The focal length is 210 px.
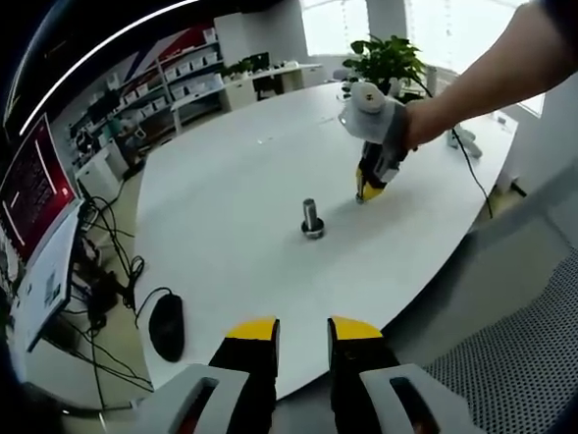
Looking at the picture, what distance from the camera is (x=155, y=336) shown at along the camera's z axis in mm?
227

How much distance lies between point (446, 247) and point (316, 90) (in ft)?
3.780

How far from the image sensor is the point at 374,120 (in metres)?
0.215

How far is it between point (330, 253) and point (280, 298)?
102 millimetres

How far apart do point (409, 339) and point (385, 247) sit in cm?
14.7

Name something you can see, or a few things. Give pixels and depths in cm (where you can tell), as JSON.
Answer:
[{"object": "mesh chair", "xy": [527, 357]}, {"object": "black mouse", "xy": [167, 324], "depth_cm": 24.4}, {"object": "stud", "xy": [313, 219], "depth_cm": 31.7}, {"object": "potted plant", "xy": [389, 57]}, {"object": "monitor", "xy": [34, 189]}]

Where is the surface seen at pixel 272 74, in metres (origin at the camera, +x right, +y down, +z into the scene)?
(-0.272, -2.124, 2.562)

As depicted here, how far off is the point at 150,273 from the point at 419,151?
28.49 inches

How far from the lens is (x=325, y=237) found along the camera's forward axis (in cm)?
33.8

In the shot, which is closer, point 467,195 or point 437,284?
point 437,284

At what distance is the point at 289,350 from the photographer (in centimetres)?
22.5

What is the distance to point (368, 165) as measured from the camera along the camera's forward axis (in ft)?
1.092

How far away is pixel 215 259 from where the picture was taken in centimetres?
34.7

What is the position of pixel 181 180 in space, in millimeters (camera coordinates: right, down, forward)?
(-340, -119, 586)

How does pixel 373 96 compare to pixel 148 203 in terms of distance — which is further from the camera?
pixel 148 203

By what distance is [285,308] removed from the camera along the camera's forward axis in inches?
10.47

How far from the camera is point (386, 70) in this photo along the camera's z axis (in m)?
0.698
